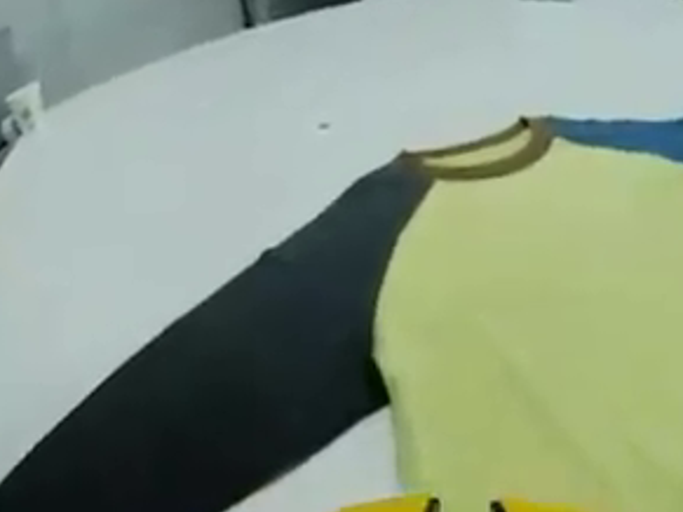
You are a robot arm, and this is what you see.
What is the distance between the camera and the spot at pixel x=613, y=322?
236 millimetres.

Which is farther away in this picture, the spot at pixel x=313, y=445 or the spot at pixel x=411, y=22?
The spot at pixel x=411, y=22.

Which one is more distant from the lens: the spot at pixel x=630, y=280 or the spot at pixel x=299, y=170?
The spot at pixel x=299, y=170.

